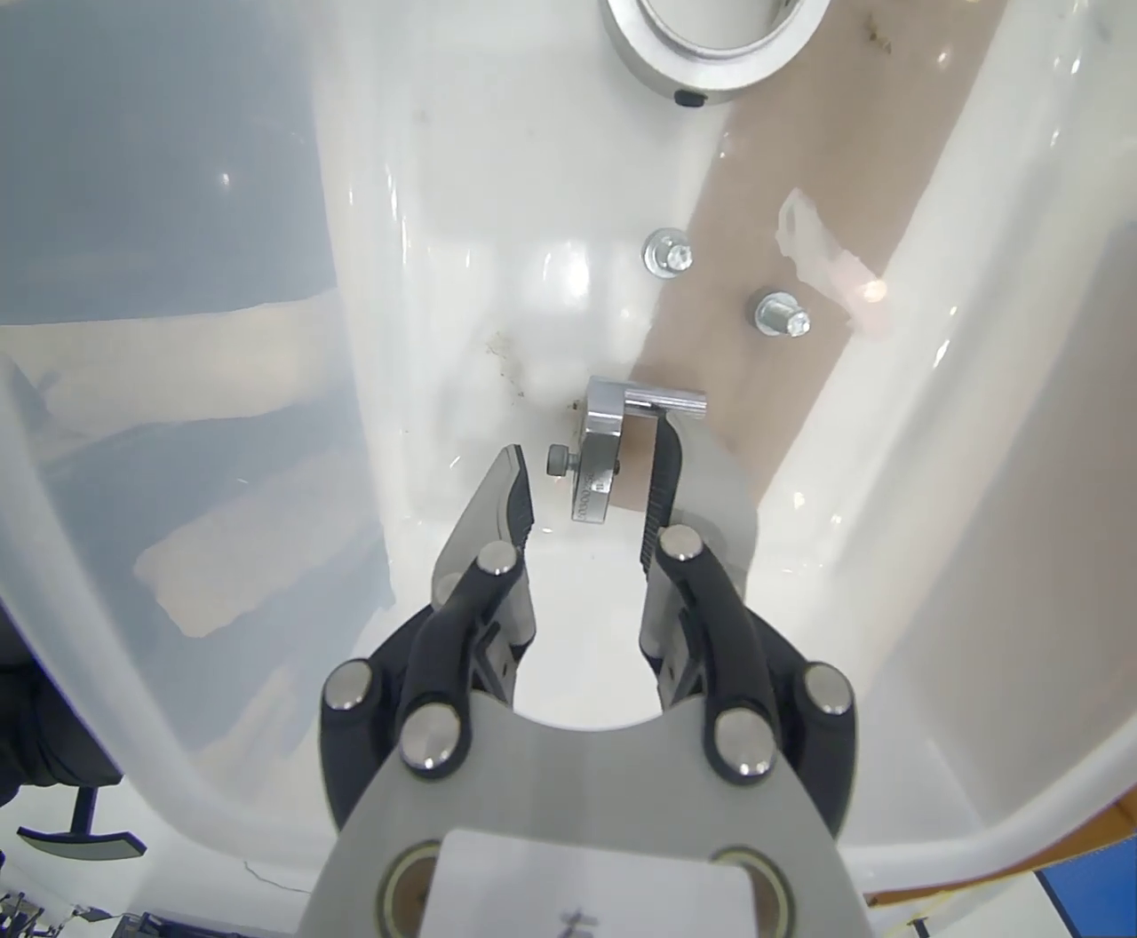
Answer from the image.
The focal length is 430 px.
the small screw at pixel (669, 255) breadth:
13 mm
